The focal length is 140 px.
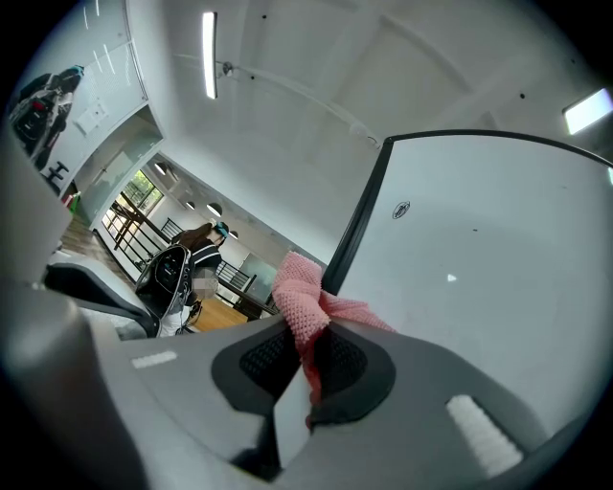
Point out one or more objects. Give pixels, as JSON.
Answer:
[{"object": "cloth", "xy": [306, 297]}]

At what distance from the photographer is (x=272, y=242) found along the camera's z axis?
6.730 meters

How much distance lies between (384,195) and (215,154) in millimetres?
3238

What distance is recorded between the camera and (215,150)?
2.239 metres

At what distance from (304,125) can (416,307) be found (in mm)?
2782

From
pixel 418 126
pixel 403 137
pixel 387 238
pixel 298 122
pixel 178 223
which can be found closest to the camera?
pixel 387 238

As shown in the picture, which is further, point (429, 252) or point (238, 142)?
point (238, 142)

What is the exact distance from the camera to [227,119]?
2.242 m

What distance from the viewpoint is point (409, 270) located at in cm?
11.9

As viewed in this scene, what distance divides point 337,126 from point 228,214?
5982mm

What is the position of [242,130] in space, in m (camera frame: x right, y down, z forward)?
(-1.425, -2.391, 2.465)

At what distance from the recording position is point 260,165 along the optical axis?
2.478 m

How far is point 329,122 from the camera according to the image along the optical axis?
5.905ft

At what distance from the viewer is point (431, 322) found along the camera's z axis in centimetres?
8.9

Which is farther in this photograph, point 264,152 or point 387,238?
point 264,152

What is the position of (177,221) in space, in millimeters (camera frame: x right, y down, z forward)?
(-6987, -1142, 6072)

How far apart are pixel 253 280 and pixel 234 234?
7.980ft

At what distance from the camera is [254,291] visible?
6780 millimetres
